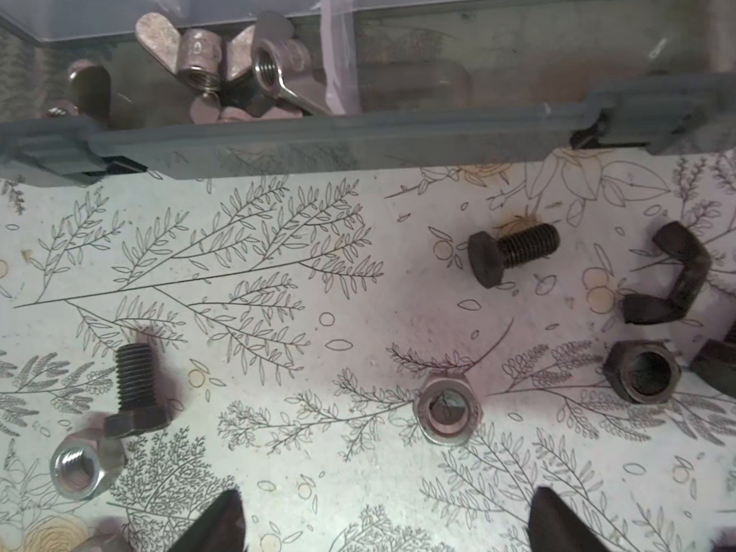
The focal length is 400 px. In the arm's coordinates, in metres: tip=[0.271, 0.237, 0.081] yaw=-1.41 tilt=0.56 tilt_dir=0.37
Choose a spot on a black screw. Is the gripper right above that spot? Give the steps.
Black screw: at (730, 362)
Where the gripper would land: (405, 432)
Offset right in the picture ≈ 0.110 m
Offset up in the picture ≈ 0.029 m
Picture right, in the arm's axes = (cos(yaw), sin(yaw)) = (cos(-1.41), sin(-1.41)) = (0.160, -0.987)
Picture up, in the arm's axes = (-sin(yaw), cos(yaw)) = (0.987, 0.160)
Move = offset right × picture right + offset up × picture up = 0.110 × (0.160, -0.987) + 0.029 × (0.987, 0.160) = (0.046, -0.104) m
Target = tip + move = (0.271, 0.237) + (0.046, -0.104) = (0.317, 0.133) m
Distance to move = √(0.046² + (-0.104)²) = 0.114 m
Lined up (within 0.02 m)? 0.114 ≥ 0.02, so no
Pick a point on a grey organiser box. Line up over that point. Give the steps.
Grey organiser box: at (706, 59)
Where the gripper would land: (405, 432)
Offset right in the picture ≈ 0.118 m
Offset up in the picture ≈ 0.136 m
Picture right, in the arm's axes = (cos(yaw), sin(yaw)) = (cos(-1.41), sin(-1.41)) = (0.160, -0.987)
Picture up, in the arm's axes = (-sin(yaw), cos(yaw)) = (0.987, 0.160)
Move = offset right × picture right + offset up × picture up = 0.118 × (0.160, -0.987) + 0.136 × (0.987, 0.160) = (0.153, -0.095) m
Target = tip + move = (0.271, 0.237) + (0.153, -0.095) = (0.424, 0.142) m
Distance to move = √(0.153² + (-0.095)²) = 0.180 m
Already lined up (within 0.02 m)? 0.180 ≥ 0.02, so no
